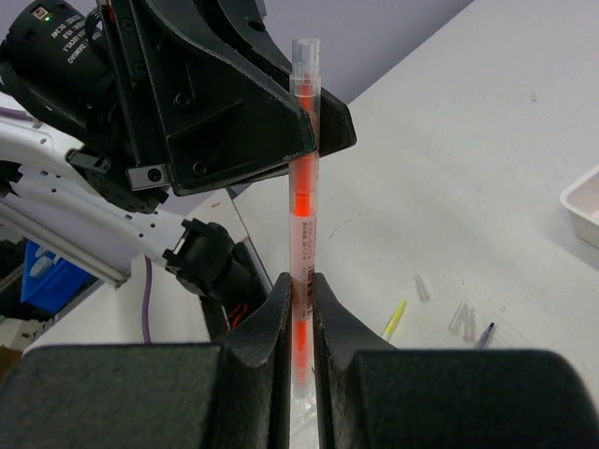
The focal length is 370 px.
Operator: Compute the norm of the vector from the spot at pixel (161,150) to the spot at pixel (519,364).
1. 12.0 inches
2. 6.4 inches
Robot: 2
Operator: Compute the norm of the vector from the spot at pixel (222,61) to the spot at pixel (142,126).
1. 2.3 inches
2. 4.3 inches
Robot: 1
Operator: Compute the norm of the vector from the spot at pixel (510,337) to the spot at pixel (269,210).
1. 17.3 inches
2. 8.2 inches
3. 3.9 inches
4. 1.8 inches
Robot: 1
